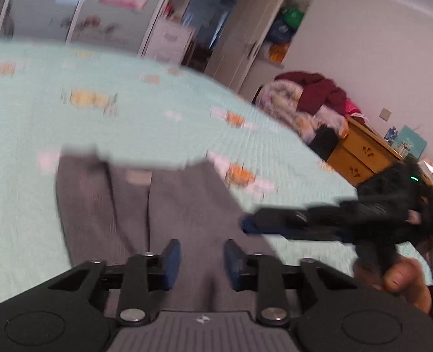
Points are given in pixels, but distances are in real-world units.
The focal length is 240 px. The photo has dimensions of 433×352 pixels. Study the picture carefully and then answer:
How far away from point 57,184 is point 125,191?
0.236ft

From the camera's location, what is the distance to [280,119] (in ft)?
4.88

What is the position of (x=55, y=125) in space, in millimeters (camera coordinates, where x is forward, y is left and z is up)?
(303, 244, 80)

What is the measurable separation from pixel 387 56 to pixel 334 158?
1.12 metres

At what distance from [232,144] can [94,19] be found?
1817 mm

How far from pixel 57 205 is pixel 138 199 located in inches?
3.23

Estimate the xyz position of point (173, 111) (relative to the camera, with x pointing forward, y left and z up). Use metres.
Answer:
(0.572, 0.103, 0.158)

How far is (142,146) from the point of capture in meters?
0.37

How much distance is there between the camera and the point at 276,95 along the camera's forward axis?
1.55 m

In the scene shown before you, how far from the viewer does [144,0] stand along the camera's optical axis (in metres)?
1.56

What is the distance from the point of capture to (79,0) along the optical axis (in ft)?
4.21

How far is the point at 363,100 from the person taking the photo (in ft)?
5.39

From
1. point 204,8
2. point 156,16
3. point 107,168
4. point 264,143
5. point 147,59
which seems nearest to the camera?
point 107,168

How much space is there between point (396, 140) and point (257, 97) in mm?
1098

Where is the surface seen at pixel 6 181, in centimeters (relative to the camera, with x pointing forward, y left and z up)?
(17.9, 21.7, -0.3)

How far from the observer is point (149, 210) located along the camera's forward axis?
219mm

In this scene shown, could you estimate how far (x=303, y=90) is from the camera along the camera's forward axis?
143.0 cm

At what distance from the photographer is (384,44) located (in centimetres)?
142.7

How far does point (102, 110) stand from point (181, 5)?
242.7cm

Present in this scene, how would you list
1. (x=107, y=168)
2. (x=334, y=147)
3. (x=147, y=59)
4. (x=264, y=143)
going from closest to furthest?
(x=107, y=168) < (x=264, y=143) < (x=147, y=59) < (x=334, y=147)

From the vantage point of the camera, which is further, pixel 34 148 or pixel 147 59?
pixel 147 59

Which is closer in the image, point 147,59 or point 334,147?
point 147,59

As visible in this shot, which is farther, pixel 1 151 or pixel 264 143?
pixel 264 143
